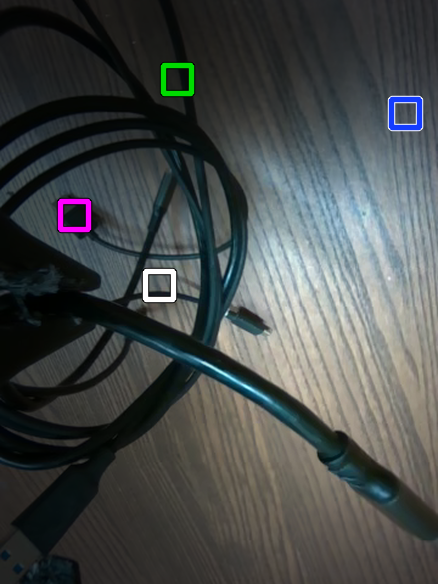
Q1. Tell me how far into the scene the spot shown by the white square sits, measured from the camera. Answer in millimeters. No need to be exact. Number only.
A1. 275

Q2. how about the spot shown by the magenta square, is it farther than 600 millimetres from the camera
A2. No

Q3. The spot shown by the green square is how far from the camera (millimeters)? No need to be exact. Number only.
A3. 229

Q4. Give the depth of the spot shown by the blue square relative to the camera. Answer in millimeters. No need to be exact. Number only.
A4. 220

